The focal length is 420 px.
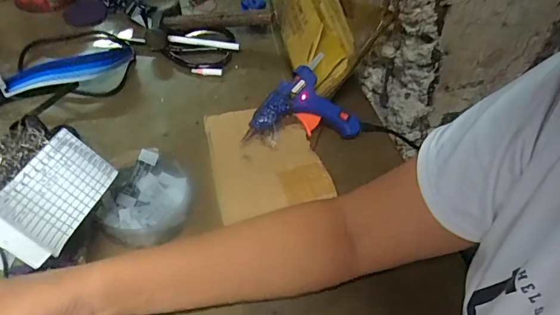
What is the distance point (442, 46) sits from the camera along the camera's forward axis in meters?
0.491

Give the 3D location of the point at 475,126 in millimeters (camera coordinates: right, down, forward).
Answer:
(124, -20, 267)

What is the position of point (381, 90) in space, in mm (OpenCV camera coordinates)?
(148, -98, 611)

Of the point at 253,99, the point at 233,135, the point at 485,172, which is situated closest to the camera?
the point at 485,172

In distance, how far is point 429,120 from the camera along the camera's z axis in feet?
1.932

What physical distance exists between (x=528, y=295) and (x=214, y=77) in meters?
0.468

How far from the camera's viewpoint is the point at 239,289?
0.343 m

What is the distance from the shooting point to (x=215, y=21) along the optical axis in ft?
2.086

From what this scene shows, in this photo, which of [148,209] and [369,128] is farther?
[369,128]

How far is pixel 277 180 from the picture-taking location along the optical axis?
47.8 cm

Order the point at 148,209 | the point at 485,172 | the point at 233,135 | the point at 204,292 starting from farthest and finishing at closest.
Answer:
the point at 233,135, the point at 148,209, the point at 204,292, the point at 485,172

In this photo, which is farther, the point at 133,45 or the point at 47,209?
the point at 133,45

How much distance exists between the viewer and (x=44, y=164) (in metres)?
0.343

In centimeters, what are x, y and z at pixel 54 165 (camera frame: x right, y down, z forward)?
(-18.7, 0.7, 34.7)

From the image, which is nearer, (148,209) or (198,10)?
(148,209)

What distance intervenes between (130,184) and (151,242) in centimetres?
7.0

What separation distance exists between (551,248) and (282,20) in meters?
0.514

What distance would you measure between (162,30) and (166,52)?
39mm

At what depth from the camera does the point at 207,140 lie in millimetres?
509

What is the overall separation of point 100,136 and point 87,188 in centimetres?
18.1

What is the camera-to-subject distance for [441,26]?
1.538ft

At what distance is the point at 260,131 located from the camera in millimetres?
490

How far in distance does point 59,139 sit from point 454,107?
0.486 metres
